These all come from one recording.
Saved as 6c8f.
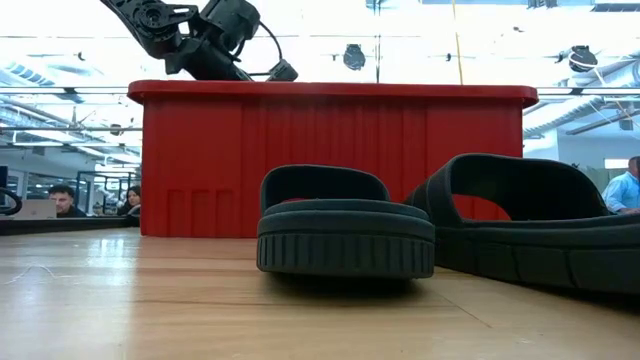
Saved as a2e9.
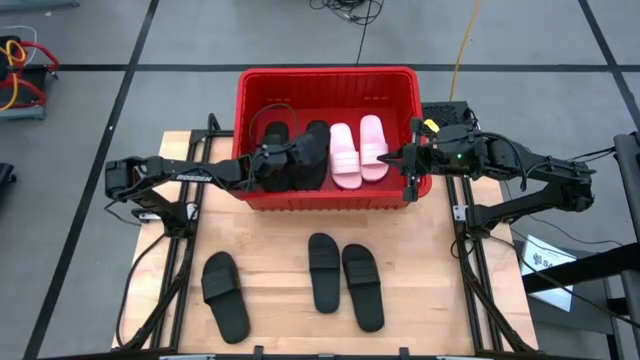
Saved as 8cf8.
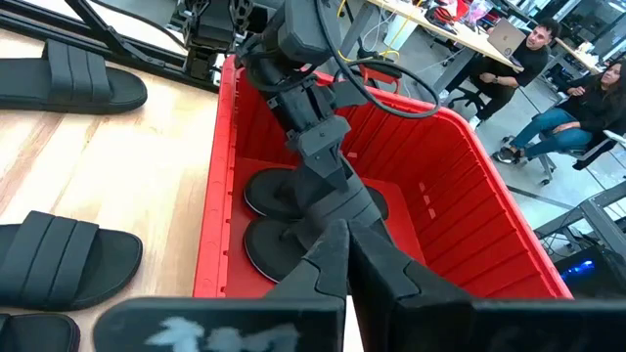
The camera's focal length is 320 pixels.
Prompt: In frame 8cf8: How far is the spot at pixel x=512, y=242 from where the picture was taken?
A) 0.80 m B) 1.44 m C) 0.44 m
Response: C) 0.44 m

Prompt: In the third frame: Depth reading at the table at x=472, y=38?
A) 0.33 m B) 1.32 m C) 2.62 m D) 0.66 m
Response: C) 2.62 m

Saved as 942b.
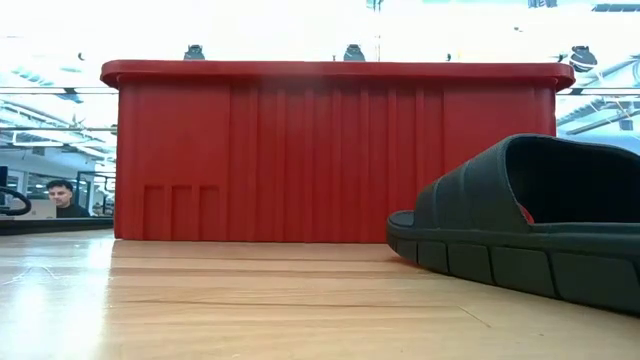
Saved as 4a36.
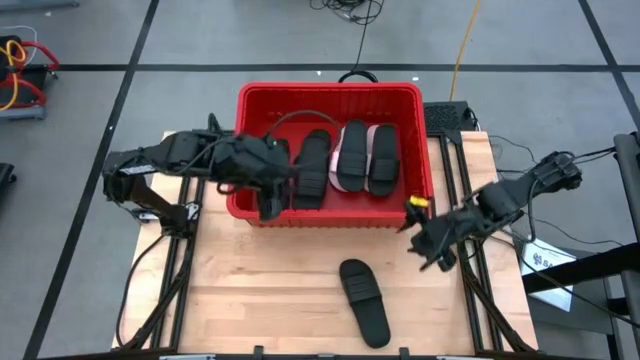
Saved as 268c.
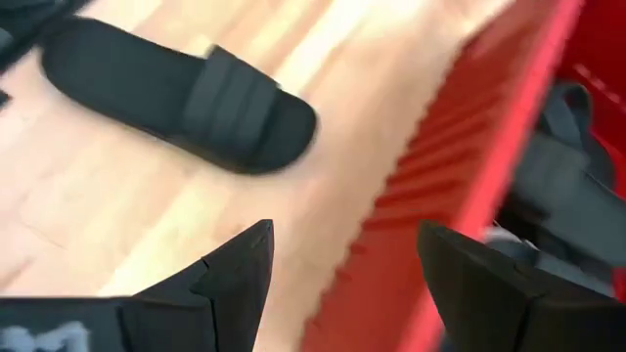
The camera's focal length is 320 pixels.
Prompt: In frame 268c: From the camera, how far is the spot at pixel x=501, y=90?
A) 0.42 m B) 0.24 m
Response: B) 0.24 m

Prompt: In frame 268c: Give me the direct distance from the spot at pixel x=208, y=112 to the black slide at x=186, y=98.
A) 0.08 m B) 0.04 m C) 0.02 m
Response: B) 0.04 m

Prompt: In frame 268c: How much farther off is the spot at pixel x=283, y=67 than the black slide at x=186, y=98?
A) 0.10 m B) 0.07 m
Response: B) 0.07 m

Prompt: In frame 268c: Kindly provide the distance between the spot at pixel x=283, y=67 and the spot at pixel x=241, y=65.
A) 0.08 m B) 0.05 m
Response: A) 0.08 m

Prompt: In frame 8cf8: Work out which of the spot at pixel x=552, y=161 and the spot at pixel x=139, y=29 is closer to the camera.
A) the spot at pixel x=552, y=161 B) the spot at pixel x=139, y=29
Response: B) the spot at pixel x=139, y=29

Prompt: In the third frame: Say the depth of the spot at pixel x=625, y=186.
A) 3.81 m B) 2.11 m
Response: B) 2.11 m

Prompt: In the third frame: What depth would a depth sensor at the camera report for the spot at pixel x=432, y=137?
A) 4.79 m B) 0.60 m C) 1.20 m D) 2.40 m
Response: B) 0.60 m

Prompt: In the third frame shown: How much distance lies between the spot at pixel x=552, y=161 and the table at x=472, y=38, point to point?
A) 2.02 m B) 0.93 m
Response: A) 2.02 m

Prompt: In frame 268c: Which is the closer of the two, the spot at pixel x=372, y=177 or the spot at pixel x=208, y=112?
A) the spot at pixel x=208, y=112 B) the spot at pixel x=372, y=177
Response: A) the spot at pixel x=208, y=112

